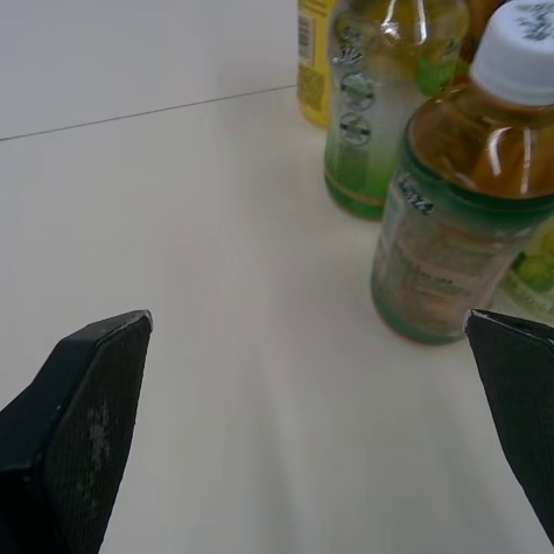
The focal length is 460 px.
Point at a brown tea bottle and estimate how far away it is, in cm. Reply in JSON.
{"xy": [467, 222], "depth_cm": 15.8}
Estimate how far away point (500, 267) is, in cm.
17.9
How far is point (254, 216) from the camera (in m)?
0.283
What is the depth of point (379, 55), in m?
0.200
